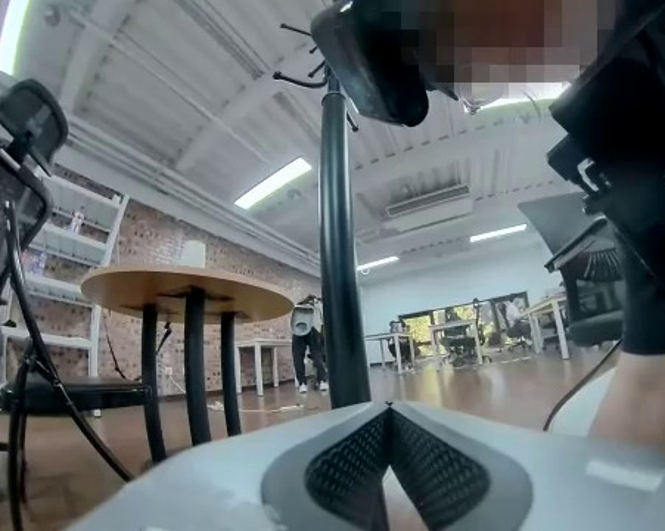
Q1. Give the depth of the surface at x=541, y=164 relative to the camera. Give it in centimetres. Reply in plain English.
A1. Seen from the camera, the surface at x=541, y=164 lies at a depth of 258.9 centimetres.

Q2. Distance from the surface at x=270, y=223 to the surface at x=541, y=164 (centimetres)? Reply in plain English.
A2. Taking depth into account, the surface at x=541, y=164 and the surface at x=270, y=223 are 477.1 centimetres apart.

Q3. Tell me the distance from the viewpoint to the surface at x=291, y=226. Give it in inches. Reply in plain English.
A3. The distance from the camera to the surface at x=291, y=226 is 169.9 inches.

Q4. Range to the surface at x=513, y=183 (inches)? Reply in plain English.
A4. The range from the camera to the surface at x=513, y=183 is 123.9 inches.

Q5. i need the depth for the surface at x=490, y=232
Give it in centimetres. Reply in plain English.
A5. In camera coordinates, the surface at x=490, y=232 has a depth of 379.3 centimetres.

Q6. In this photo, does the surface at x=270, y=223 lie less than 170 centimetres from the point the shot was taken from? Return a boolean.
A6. false

